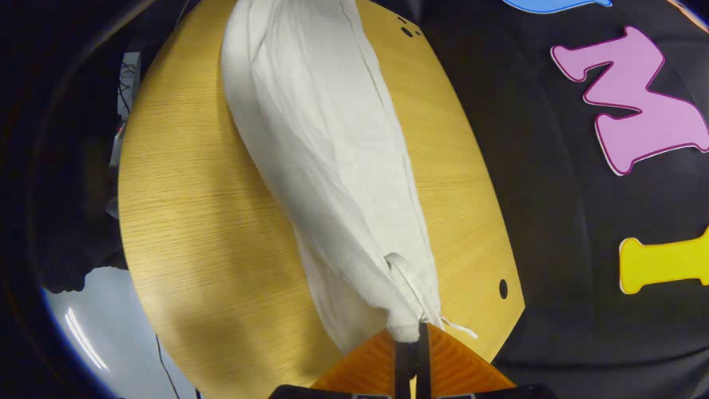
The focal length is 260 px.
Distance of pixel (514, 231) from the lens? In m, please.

roughly 0.564 m

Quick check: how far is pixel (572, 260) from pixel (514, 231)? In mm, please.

roughly 183 mm

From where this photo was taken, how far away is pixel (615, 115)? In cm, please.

roughly 28.1 cm

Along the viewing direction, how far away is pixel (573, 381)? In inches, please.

roughly 12.3 in

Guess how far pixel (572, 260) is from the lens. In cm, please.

roughly 42.2 cm

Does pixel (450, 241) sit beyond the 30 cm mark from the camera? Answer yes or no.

yes

